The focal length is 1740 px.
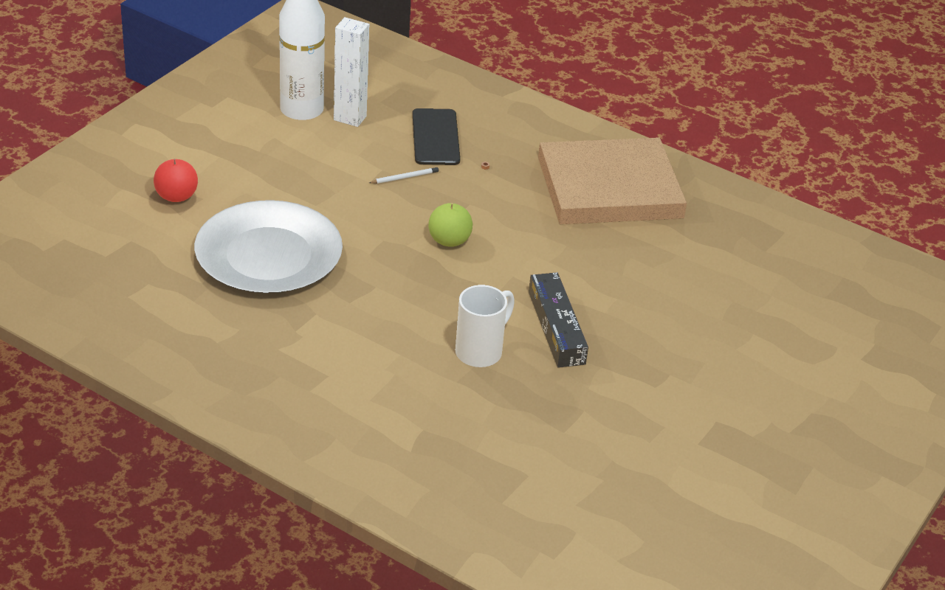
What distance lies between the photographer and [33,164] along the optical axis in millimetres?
2867

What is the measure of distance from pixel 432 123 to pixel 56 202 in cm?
65.6

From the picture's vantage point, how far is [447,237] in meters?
2.74

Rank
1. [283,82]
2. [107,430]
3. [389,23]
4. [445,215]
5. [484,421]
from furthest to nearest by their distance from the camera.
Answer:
1. [389,23]
2. [107,430]
3. [283,82]
4. [445,215]
5. [484,421]

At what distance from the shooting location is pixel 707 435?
2.48 meters

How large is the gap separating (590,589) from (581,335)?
457 mm

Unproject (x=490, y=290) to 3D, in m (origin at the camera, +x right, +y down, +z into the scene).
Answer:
(0.027, -0.007, 2.551)

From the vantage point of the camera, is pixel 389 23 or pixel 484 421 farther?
pixel 389 23

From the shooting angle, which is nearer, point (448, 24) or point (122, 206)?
point (122, 206)

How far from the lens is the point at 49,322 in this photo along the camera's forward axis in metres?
2.58

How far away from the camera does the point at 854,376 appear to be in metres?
2.60

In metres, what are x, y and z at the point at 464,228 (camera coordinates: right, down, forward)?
(-0.013, -0.105, 2.737)

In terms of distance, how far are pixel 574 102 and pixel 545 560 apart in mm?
2343

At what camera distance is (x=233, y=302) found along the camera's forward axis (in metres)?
2.64

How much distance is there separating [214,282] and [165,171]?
0.747 feet

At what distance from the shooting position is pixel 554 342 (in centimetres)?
257.2

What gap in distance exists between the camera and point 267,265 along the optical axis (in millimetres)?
2702

